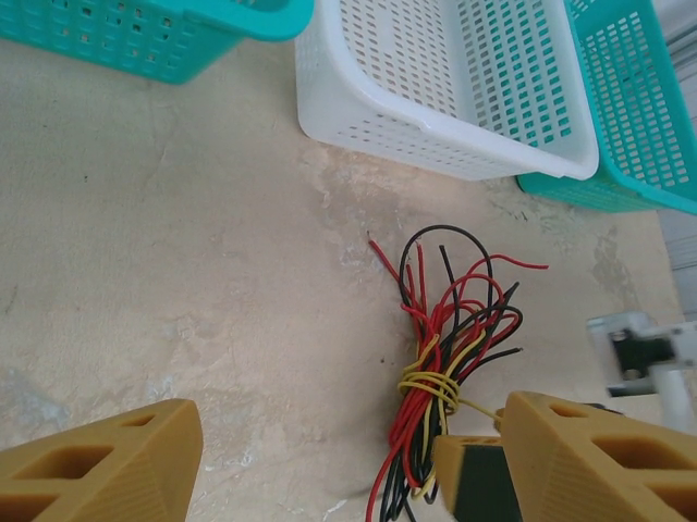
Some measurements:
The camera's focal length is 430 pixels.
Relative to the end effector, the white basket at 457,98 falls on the right.
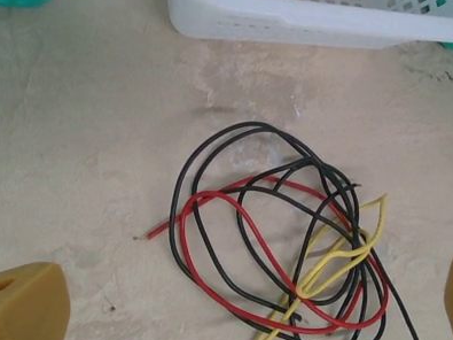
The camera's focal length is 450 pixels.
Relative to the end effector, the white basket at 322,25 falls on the right.
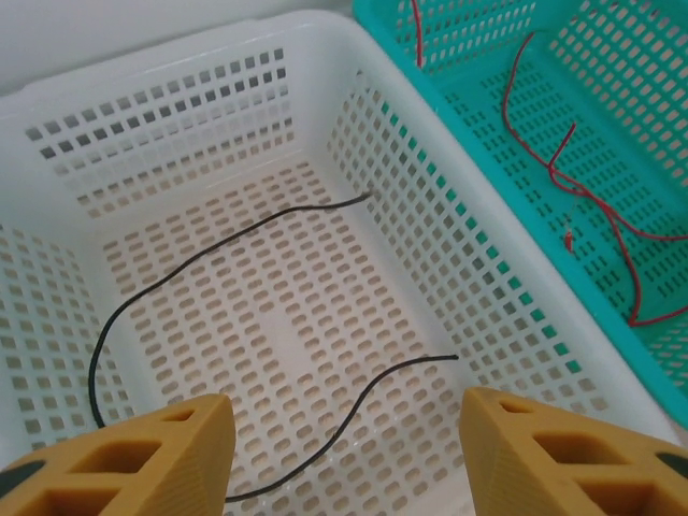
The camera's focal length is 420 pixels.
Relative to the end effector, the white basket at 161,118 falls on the left.
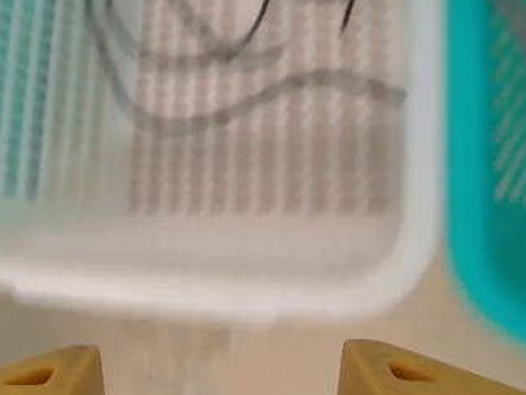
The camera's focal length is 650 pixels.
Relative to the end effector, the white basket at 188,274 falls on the left.
